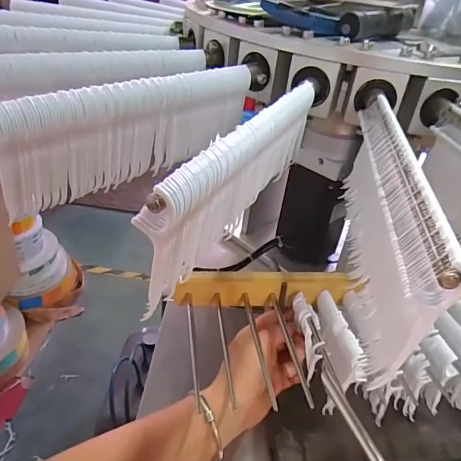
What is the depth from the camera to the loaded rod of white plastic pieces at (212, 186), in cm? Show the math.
Edge pixels: (309, 82), (142, 320)
Physical span across the view ≈ 18.2 cm
Span in pixels = √((309 − 142)² + (320 − 82)²) = 291 px
Focal length ≈ 410 px
Distance = focal length × physical span / span in pixels = 410 × 18.2 / 291 = 25.6 cm
